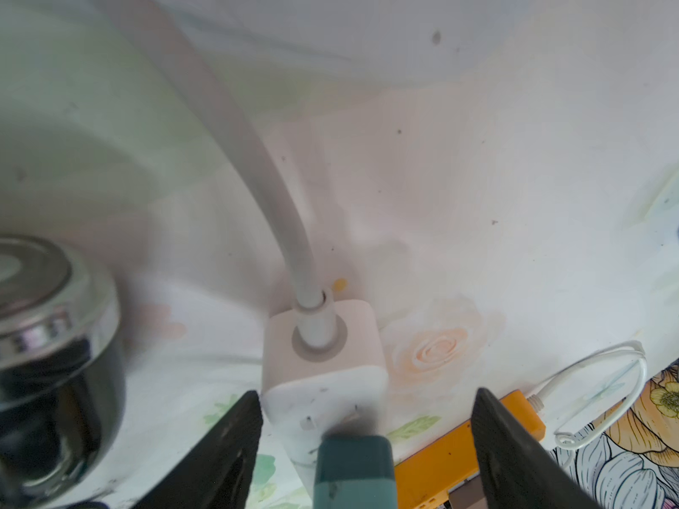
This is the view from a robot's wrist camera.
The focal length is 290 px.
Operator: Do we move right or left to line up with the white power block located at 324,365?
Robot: left
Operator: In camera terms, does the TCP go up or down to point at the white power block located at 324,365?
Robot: up
